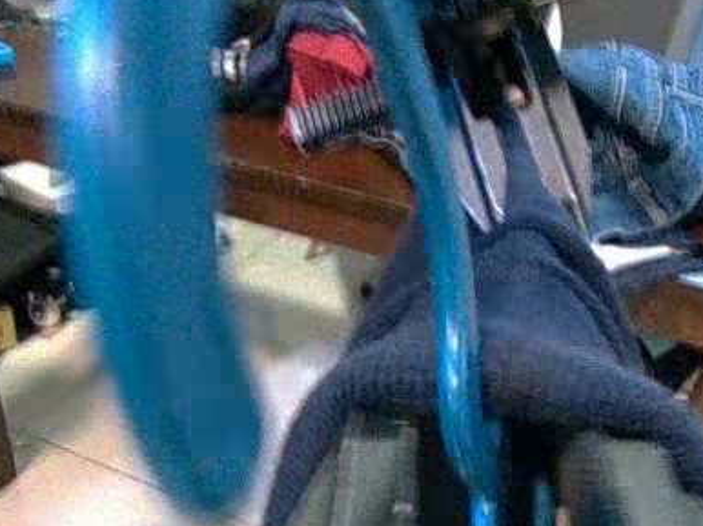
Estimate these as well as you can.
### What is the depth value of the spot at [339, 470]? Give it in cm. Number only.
7.7

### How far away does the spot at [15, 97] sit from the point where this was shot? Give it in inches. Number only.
34.5

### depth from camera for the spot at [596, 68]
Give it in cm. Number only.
70.6

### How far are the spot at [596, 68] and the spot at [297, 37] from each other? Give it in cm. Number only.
34.1

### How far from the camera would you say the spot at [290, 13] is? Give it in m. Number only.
0.862

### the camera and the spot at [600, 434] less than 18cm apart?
yes

